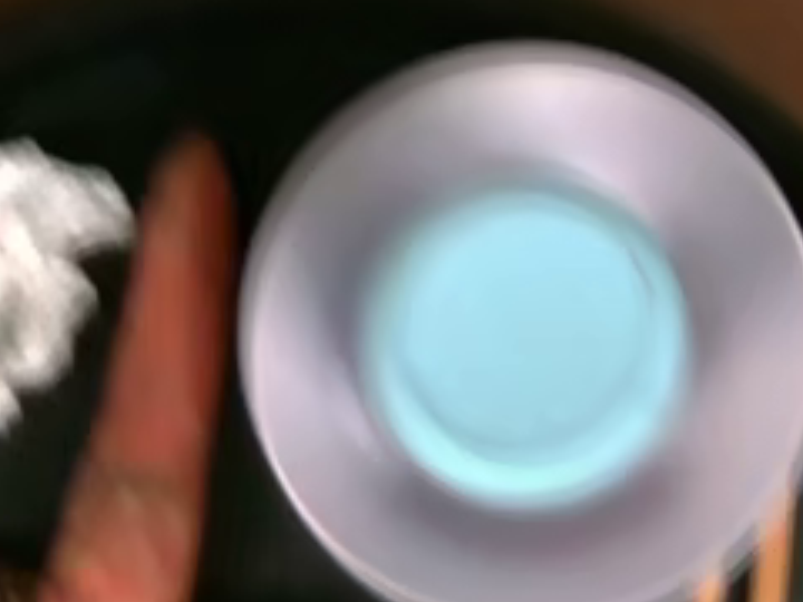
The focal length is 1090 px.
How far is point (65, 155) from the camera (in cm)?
26.5
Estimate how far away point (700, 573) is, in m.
0.228
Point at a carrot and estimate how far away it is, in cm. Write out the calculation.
Pixel: (135, 503)
Endpoints: (104, 396), (215, 423)
Size in the image = √((215 - 104)² + (423 - 396)²) = 114 px
Actual size ≈ 2.6 cm
Distance from the camera = focal length × actual size / size in the image = 1090 × 2.6 / 114 = 24.9 cm
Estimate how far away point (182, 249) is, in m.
0.254
